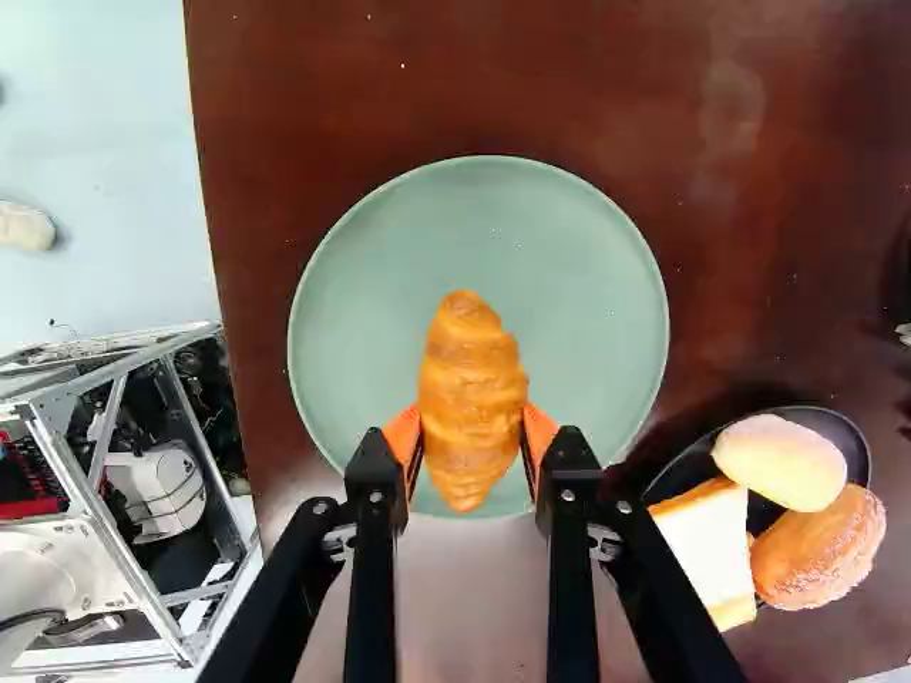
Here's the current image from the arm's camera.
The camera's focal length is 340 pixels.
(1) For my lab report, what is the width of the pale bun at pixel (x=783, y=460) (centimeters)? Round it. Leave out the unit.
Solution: 6
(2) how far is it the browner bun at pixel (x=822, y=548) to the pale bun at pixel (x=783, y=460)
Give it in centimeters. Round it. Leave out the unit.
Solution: 11
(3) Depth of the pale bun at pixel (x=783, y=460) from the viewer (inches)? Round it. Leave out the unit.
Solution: 9
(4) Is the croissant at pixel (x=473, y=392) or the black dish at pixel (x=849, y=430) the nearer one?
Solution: croissant
